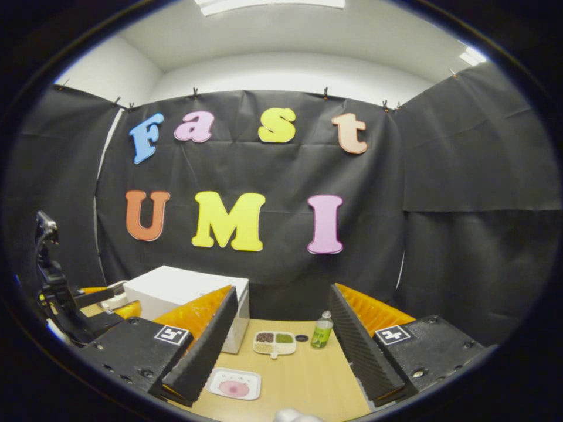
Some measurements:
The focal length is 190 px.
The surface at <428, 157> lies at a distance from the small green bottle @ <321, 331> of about 94.6cm.
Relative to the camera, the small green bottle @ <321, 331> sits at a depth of 48.1cm.
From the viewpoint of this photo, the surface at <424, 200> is 69.5cm away.
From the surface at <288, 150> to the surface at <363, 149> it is 40.5cm.
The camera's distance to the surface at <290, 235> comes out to 87.4cm.
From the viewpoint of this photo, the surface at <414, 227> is 75.6cm away.
